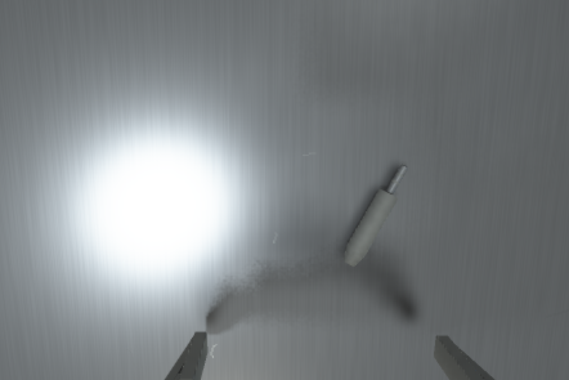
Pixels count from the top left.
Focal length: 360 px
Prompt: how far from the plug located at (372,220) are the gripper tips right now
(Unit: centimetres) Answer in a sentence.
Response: Right now, the plug located at (372,220) is 6.0 cm from the gripper tips.

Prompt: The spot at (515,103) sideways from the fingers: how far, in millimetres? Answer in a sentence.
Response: Seen from the wrist camera, the spot at (515,103) is offset from the fingertips by 86 mm right.

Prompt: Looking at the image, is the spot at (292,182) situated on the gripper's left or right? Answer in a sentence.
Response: Relative to my fingers, the spot at (292,182) is on my left.

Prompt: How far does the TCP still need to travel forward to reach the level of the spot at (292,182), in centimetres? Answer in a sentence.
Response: The forward offset of the spot at (292,182) from the gripper's fingertips along the approach axis is 1.7 cm.

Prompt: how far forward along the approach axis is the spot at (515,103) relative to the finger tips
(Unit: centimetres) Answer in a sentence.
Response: Looking down the gripper's axis, the fingertips are behind the spot at (515,103) by 2.2 cm.

